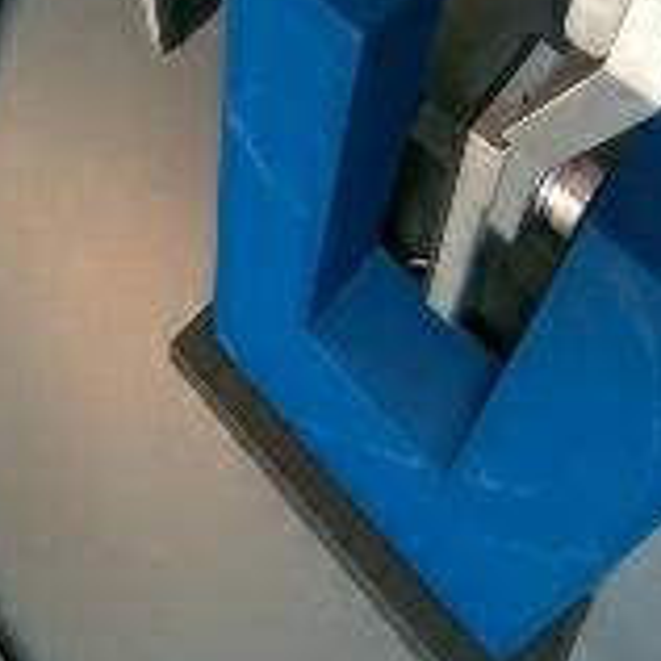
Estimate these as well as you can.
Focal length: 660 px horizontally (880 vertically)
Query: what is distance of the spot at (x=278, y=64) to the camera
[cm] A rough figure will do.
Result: Roughly 12 cm.
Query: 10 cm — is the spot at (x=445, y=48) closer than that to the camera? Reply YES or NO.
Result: NO
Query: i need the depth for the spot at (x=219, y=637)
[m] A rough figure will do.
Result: 0.23 m or so.
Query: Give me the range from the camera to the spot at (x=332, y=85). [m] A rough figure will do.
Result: Close to 0.11 m.
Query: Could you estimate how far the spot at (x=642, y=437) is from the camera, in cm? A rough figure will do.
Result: Roughly 10 cm.
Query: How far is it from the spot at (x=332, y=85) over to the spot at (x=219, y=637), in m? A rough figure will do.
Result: I get 0.17 m.
